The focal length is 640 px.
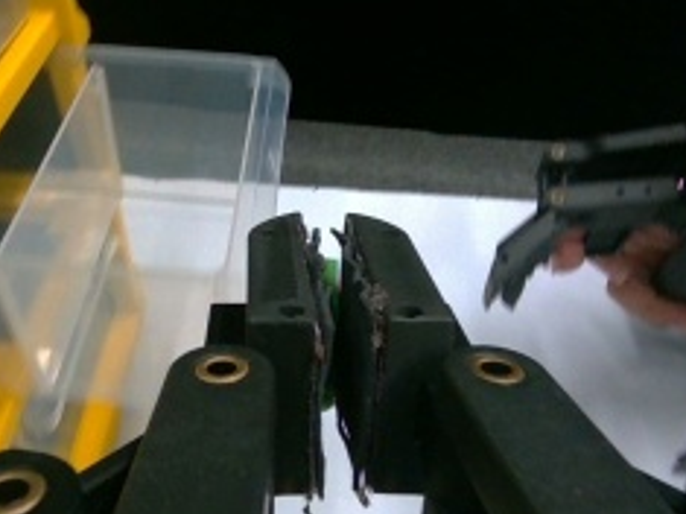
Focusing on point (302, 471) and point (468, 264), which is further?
point (468, 264)

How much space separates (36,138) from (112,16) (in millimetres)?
1022

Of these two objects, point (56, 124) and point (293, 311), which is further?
point (56, 124)

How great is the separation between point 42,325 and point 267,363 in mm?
152

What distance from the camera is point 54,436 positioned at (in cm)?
28.2

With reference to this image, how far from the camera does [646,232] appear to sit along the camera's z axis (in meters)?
0.308

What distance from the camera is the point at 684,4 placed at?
117.7 cm

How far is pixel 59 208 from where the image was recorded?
0.223 metres

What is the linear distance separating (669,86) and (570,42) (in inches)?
9.13

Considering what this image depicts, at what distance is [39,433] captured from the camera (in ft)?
0.803

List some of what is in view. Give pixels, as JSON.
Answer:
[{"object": "open clear drawer", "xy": [182, 176]}]

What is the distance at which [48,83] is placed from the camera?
25.5cm

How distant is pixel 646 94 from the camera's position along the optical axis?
4.332 feet

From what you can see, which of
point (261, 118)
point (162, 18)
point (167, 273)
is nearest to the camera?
point (167, 273)

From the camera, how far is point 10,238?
0.184 metres

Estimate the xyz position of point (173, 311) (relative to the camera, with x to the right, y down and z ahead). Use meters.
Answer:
(-0.053, 0.017, 0.194)

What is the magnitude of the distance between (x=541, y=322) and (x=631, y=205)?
180 mm

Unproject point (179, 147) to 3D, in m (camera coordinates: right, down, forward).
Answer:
(-0.075, -0.050, 0.282)
